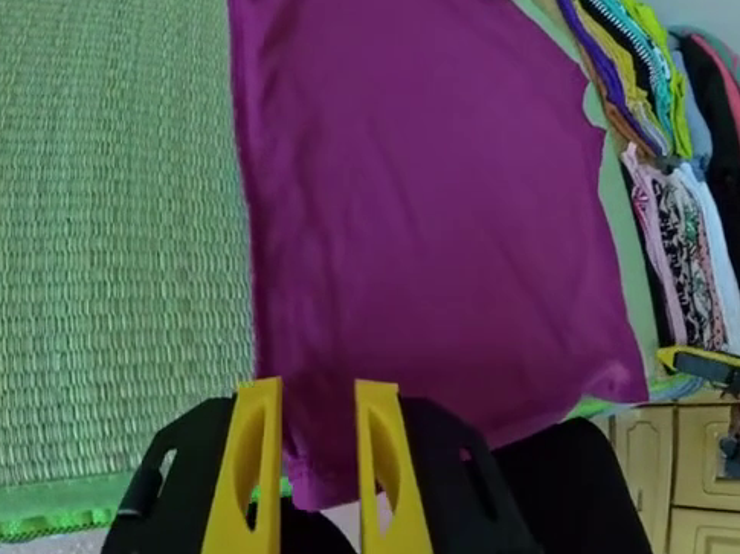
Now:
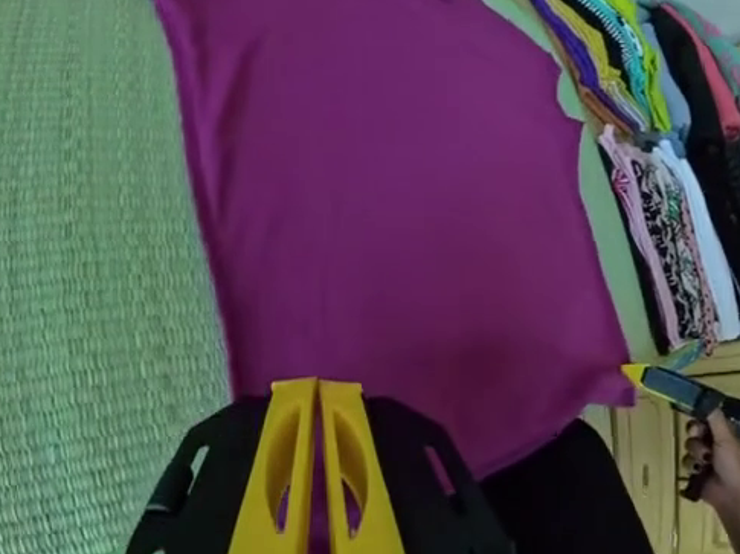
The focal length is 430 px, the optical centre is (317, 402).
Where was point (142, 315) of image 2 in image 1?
[169, 238]
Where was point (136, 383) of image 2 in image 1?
[155, 302]
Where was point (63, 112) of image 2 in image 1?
[112, 45]
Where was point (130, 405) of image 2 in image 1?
[146, 322]
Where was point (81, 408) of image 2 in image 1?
[95, 319]
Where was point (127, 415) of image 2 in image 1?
[141, 332]
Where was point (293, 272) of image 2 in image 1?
[321, 220]
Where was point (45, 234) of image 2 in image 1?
[81, 150]
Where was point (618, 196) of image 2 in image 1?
[637, 213]
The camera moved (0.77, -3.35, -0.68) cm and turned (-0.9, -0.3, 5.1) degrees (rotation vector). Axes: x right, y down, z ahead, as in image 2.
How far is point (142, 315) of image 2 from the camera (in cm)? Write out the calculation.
In image 1: (169, 238)
Lens distortion: too large to triangulate
Estimated depth ≈ 20.2 cm
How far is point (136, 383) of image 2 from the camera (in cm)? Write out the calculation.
In image 1: (155, 302)
Lens distortion: too large to triangulate
Estimated depth ≈ 19.7 cm
